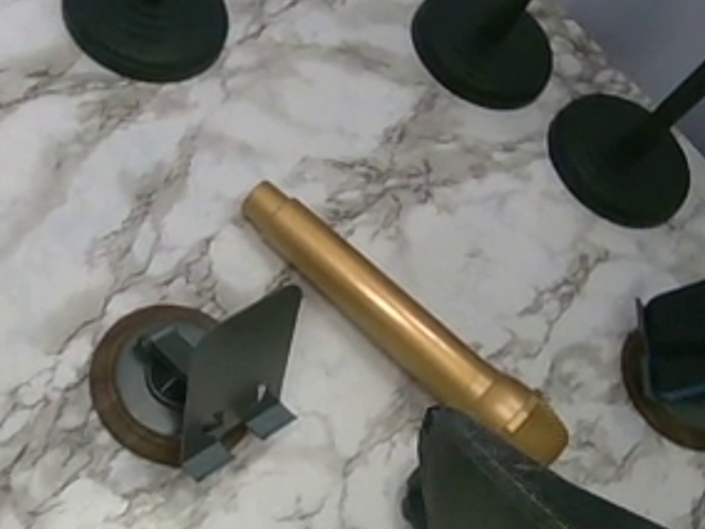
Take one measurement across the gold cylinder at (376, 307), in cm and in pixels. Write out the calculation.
Real span ≈ 23.2 cm
Edge pixels: (243, 201), (557, 453)
Span in pixels = sqrt((557 - 243)^2 + (453 - 201)^2) = 403 px
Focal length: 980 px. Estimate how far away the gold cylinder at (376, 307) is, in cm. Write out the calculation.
Depth = focal length * real span / span in pixels = 980 * 23.2 / 403 = 56.4 cm
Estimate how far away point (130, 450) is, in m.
0.514
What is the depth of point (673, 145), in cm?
72.8
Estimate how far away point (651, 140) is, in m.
0.698
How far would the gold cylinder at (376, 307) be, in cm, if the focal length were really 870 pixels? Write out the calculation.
Depth = focal length * real span / span in pixels = 870 * 23.2 / 403 = 50.1 cm
